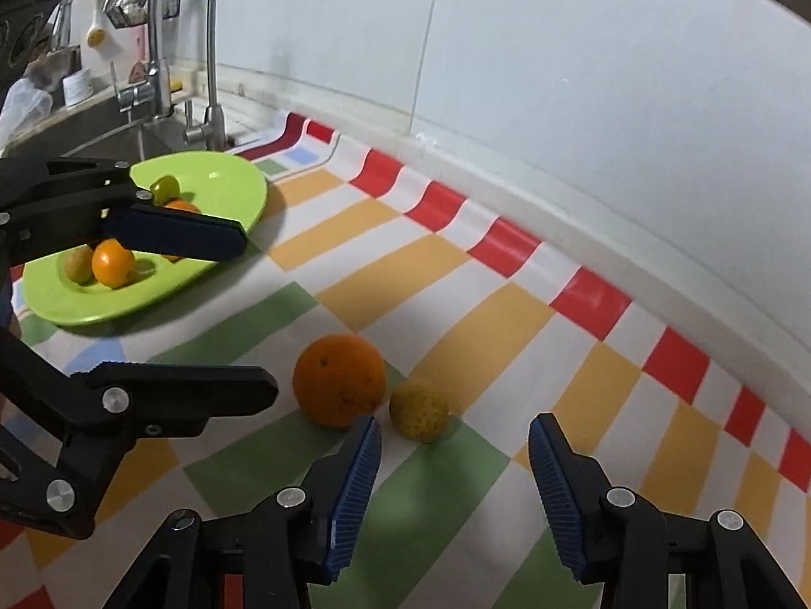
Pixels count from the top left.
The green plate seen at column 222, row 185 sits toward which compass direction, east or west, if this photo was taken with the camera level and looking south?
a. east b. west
a
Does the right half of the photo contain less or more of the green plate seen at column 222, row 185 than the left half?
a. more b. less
b
